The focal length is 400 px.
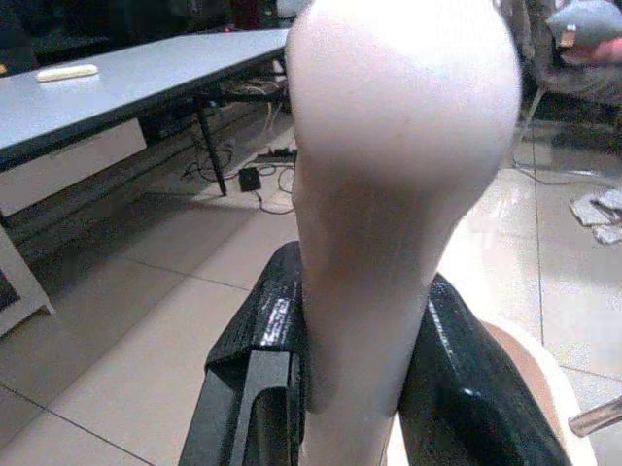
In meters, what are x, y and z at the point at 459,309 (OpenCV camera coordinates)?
(0.026, 0.013, 0.070)

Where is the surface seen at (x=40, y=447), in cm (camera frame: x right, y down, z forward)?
(-58.3, 45.3, 84.8)

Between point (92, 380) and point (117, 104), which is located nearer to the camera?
point (117, 104)

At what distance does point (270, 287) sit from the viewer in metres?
0.069

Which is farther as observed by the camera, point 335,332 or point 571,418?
point 571,418

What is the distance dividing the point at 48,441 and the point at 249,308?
1.059 metres

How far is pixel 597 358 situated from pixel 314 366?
107.8cm

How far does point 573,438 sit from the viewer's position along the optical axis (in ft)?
1.061

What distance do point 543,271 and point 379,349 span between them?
4.145 ft

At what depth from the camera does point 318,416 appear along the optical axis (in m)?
0.077

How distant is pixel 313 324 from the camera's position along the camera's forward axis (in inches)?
2.57

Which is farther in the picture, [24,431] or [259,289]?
[24,431]

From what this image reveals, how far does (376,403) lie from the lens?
0.240ft

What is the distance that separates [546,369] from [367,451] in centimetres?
34.5

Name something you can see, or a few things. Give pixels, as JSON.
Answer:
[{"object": "broom handle", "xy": [397, 146]}]

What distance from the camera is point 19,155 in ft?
1.712

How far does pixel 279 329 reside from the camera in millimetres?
62

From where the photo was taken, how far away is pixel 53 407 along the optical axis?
0.920 meters
